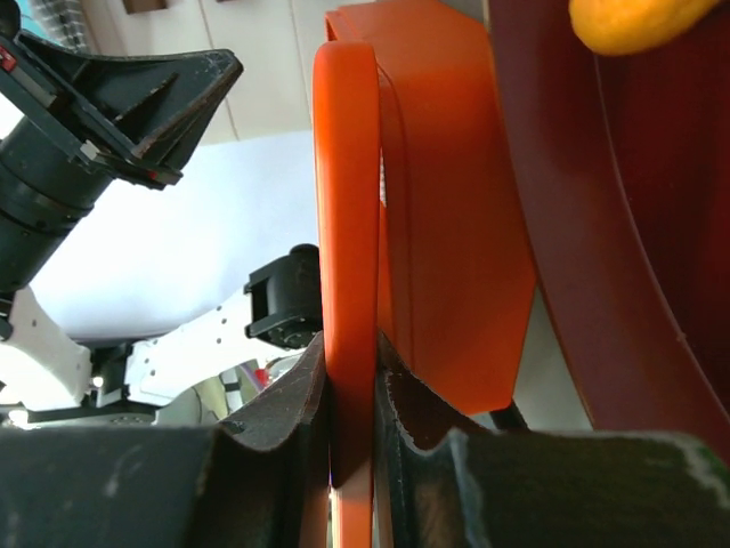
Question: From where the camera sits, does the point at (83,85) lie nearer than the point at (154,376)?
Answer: yes

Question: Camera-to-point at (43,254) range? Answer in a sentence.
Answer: From where the picture was taken, the point at (43,254) is about 28.2 cm away.

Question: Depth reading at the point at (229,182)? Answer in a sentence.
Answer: The camera is separated from the point at (229,182) by 68.7 cm.

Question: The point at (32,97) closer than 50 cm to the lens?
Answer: yes

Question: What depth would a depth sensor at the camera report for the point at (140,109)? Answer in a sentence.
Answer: The camera is separated from the point at (140,109) by 26.0 cm.

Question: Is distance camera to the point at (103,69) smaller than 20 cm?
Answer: no

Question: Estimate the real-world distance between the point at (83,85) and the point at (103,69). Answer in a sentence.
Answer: As the crow flies, the point at (83,85) to the point at (103,69) is 1.5 cm.

